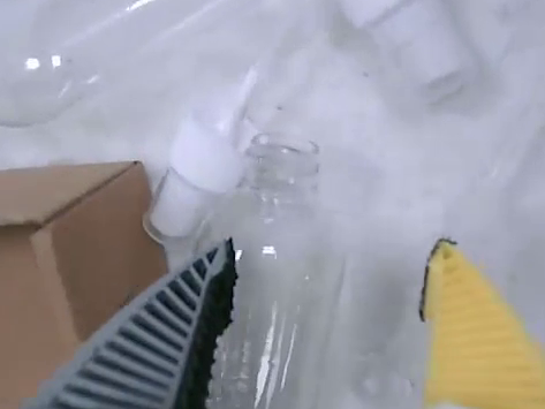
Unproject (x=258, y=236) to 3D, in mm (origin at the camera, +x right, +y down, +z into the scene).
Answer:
(-5, 11, 185)

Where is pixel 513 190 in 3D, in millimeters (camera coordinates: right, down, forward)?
(75, -4, 162)

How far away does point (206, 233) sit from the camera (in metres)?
0.188

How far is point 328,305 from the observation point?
7.36 inches

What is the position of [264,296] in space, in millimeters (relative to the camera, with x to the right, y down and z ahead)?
(-3, 34, 192)

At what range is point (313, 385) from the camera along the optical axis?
199mm

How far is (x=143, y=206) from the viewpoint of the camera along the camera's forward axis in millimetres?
175

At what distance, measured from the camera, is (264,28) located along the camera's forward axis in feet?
0.525

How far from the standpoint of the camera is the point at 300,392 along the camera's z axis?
0.202 meters

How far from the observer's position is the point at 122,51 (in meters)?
0.171

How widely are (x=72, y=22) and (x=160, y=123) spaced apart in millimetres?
43

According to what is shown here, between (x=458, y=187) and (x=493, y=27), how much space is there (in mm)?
49

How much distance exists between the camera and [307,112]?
16.6 cm

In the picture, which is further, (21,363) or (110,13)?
(21,363)

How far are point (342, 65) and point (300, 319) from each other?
0.302 feet

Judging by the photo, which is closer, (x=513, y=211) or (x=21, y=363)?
(x=513, y=211)

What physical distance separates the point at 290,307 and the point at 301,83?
0.265 feet

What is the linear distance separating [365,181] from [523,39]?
0.061m

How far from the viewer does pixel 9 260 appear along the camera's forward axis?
20.9 centimetres

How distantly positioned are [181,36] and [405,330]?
0.125 m
